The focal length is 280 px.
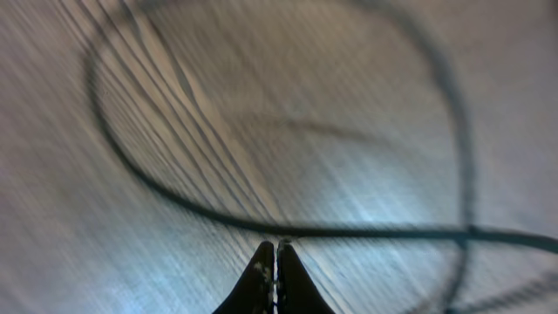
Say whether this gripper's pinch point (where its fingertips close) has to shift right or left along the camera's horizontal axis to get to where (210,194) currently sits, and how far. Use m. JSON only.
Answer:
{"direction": "left", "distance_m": 0.042}

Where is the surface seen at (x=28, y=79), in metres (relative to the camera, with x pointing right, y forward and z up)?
(-0.156, 0.174, 0.048)

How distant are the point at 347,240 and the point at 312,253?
23 mm

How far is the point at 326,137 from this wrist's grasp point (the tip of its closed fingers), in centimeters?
9.4

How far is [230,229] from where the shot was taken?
0.175 meters

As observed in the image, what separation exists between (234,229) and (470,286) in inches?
5.90

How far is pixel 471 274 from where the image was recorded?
173 mm

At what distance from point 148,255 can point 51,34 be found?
0.489 ft

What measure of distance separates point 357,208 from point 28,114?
8.33 inches

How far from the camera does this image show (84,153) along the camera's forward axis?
17.4 cm

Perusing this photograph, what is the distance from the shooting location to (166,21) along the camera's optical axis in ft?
0.562

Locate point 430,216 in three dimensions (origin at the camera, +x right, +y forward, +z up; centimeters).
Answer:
(9.2, 17.3, -3.6)

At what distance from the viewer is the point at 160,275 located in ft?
0.578

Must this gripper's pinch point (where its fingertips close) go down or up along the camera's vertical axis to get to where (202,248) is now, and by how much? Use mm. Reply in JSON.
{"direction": "down", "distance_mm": 22}

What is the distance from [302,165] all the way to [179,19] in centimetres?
11.6

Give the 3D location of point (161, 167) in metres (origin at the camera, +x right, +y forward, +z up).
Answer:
(-0.073, 0.174, -0.006)

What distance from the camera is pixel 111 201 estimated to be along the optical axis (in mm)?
175

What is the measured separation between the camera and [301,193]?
0.569 feet

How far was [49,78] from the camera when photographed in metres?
0.173

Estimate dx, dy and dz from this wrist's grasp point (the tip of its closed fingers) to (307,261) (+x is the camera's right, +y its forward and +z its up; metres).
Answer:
(0.018, 0.079, -0.030)

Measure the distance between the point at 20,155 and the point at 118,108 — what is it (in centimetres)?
6.9

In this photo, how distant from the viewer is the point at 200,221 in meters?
0.175
